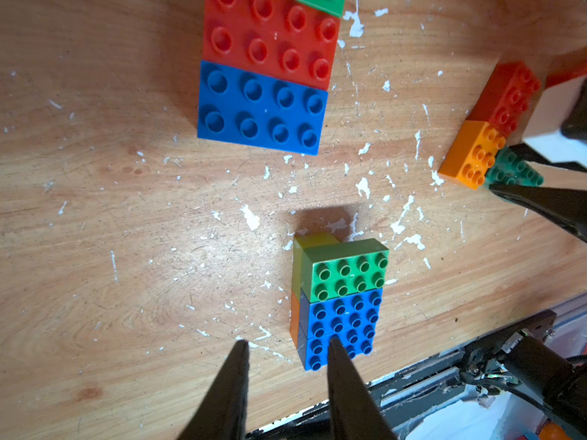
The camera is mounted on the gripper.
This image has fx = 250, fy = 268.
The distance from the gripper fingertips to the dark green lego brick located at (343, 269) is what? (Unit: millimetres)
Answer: 91 millimetres
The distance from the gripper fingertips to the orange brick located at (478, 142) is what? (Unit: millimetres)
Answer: 224 millimetres
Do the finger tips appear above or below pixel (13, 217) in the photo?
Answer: below
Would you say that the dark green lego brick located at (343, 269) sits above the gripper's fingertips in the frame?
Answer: yes
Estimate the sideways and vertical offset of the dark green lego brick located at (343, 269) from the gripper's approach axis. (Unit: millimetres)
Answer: right by 40 millimetres, down by 25 millimetres
